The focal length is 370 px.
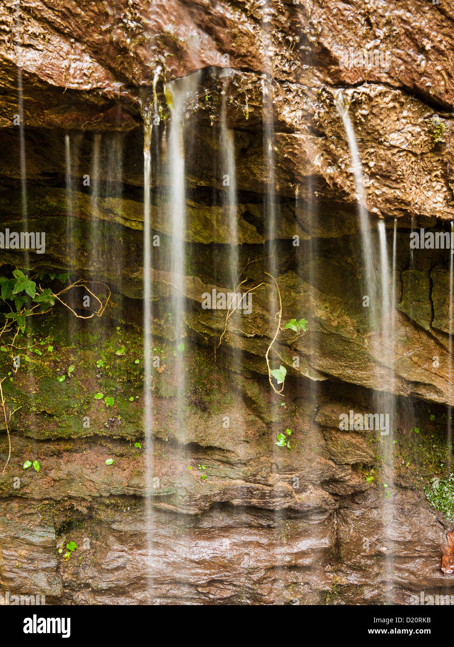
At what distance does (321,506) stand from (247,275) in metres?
3.10

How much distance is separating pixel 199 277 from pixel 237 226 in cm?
78

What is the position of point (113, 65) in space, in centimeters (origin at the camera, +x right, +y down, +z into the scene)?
(-92, -208, 299)

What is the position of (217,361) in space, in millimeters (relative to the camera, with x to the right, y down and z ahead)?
(-126, 513, 5020)

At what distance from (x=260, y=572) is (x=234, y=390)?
219cm

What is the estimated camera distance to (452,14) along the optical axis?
3.10m

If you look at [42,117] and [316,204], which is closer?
[42,117]

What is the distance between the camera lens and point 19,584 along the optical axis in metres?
4.27

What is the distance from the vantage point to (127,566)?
4.38 metres

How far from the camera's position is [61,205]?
168 inches

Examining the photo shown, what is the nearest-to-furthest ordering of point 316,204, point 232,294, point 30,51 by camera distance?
point 30,51 < point 316,204 < point 232,294

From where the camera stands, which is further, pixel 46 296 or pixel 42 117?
pixel 46 296

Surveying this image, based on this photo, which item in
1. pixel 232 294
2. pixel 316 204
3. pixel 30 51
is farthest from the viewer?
pixel 232 294

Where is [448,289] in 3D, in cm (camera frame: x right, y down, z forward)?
(261, -40, 438)

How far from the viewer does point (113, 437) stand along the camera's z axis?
4.88 m

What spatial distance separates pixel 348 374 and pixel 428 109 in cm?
284

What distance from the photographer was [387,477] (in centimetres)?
499

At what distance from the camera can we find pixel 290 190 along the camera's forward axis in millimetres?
3607

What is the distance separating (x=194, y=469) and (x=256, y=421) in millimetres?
1006

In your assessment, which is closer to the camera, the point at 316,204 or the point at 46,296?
the point at 316,204

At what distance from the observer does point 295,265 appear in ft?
14.6

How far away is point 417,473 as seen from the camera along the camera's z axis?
16.5 ft
